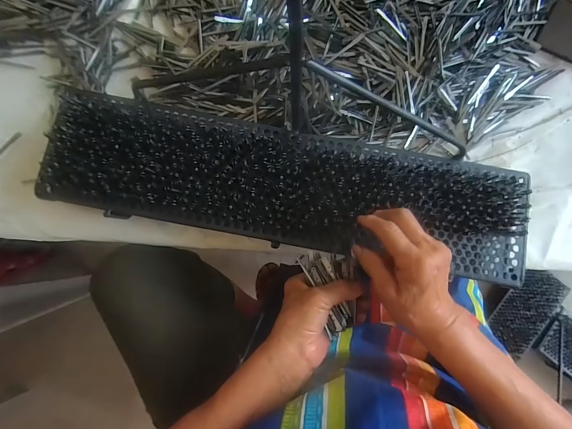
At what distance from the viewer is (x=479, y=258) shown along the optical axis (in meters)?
0.375

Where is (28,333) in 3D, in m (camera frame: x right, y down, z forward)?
(-0.874, 0.405, 1.143)

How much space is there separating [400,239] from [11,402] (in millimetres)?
1264

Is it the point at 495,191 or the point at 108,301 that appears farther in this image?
the point at 108,301

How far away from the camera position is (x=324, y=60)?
1.439ft

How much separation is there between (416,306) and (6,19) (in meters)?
0.674

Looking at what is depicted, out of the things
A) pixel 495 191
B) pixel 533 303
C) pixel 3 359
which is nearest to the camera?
pixel 495 191

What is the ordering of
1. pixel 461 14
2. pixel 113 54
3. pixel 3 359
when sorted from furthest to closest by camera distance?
pixel 3 359
pixel 113 54
pixel 461 14

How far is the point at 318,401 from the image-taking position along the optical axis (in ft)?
0.912

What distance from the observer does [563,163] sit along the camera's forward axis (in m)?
0.442

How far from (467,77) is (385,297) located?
0.359 meters

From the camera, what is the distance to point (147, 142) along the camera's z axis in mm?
390

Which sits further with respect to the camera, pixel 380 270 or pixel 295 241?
pixel 295 241

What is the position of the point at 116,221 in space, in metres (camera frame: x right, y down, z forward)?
(-0.239, 0.010, 0.464)

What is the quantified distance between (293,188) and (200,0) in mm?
336

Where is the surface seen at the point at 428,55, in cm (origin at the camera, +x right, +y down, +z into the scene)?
(19.9, -22.3, 42.4)

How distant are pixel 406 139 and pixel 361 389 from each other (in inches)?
13.36

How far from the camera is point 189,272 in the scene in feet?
1.597

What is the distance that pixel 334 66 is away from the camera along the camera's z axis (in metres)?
0.437

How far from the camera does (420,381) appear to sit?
0.344m

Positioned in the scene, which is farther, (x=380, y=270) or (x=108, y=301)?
(x=108, y=301)

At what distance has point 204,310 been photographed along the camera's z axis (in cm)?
49.4

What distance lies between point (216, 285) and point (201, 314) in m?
0.066
